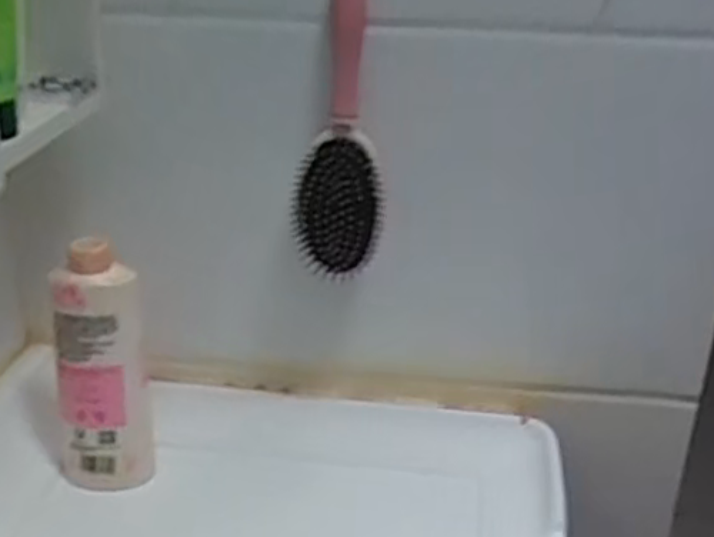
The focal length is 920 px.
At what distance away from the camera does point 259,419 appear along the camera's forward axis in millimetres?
759

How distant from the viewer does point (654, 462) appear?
812mm

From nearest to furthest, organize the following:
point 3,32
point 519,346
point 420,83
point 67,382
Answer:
1. point 3,32
2. point 420,83
3. point 67,382
4. point 519,346

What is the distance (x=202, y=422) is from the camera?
752mm

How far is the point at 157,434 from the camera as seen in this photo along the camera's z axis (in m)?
0.741

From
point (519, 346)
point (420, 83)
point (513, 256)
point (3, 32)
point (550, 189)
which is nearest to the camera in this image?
point (3, 32)

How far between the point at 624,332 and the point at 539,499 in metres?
0.280

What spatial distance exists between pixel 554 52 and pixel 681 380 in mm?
522

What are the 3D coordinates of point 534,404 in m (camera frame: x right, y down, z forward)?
(0.149, 0.114, 0.772)

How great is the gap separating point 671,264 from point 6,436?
60.2cm

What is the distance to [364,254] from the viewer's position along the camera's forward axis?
0.687m

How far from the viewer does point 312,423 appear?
759 mm

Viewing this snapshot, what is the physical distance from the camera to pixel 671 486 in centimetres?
82.3

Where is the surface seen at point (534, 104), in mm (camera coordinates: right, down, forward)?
(122, -112, 636)

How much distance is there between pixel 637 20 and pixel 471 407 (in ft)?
1.084

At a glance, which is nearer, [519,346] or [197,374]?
[197,374]

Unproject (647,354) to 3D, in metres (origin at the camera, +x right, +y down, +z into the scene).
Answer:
(0.305, 0.091, 0.970)

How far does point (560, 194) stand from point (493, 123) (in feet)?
0.422

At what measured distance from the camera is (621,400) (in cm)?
77.9

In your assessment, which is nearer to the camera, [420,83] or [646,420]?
[420,83]

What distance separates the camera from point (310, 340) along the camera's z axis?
942 mm

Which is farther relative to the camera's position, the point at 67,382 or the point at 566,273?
the point at 566,273

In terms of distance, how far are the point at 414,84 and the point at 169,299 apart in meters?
0.440
